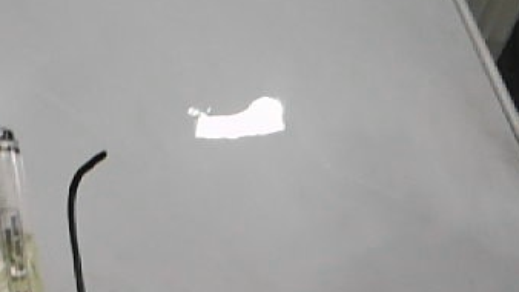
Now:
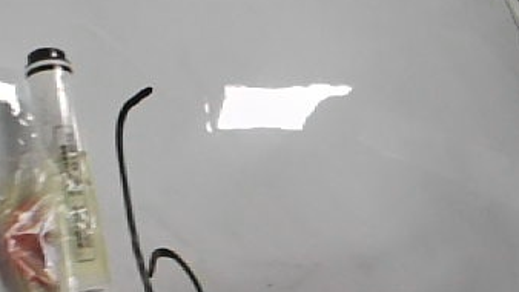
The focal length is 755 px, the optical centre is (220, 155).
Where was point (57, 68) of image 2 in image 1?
[4, 150]
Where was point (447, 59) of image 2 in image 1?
[408, 95]
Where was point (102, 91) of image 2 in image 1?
[52, 161]
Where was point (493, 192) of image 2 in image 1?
[453, 229]
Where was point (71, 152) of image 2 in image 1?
[15, 236]
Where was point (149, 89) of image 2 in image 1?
[103, 154]
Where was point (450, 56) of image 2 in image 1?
[411, 91]
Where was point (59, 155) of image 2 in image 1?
[3, 240]
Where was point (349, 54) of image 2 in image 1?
[308, 98]
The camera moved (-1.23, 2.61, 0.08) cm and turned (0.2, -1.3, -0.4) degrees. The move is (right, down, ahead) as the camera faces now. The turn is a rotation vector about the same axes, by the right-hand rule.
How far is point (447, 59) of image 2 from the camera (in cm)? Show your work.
In image 1: (408, 95)
Lens distortion: small
With the camera's turn undone = (408, 95) rotated by (-0.2, 1.3, 0.4) degrees = (427, 99)
Parallax in y = 99 - 59 = 40 px
Pixels from centre = 99 - 155 = -56 px
Depth = (focal length · move down - pixels from centre · move ahead) / parallax = (755 · 2.61 - (-56) · 0.08) / 40 = (1970.55 - (-4.48)) / 40 = 1975.03 / 40 = 49.4 cm
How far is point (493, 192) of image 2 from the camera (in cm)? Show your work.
In image 1: (453, 229)
Lens distortion: small
With the camera's turn undone = (453, 229) rotated by (-0.2, 1.3, 0.4) degrees = (471, 234)
Parallax in y = 234 - 192 = 42 px
Pixels from centre = 234 - 155 = 79 px
Depth = (focal length · move down - pixels from centre · move ahead) / parallax = (755 · 2.61 - 79 · 0.08) / 42 = (1970.55 - 6.32) / 42 = 1964.23 / 42 = 46.8 cm
